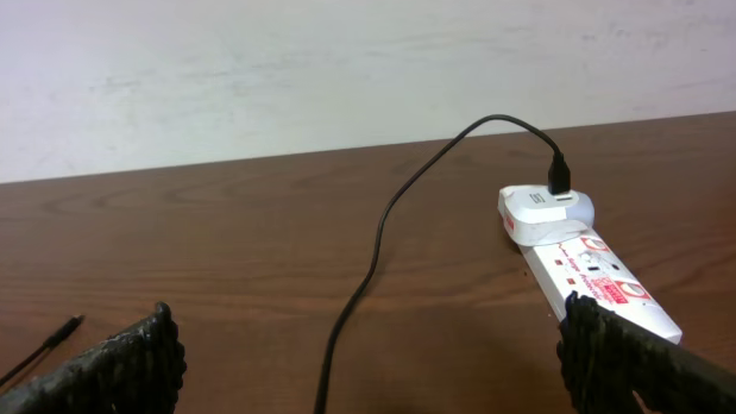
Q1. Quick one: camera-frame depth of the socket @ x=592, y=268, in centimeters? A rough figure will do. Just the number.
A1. 30

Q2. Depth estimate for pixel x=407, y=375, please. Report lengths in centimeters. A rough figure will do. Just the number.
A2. 27

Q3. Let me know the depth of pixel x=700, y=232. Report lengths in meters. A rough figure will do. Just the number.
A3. 0.35

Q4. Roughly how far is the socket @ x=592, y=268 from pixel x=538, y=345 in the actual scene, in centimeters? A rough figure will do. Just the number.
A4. 8

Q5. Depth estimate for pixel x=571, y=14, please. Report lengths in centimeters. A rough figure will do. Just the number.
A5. 52

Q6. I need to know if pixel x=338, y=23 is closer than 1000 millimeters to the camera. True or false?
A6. True

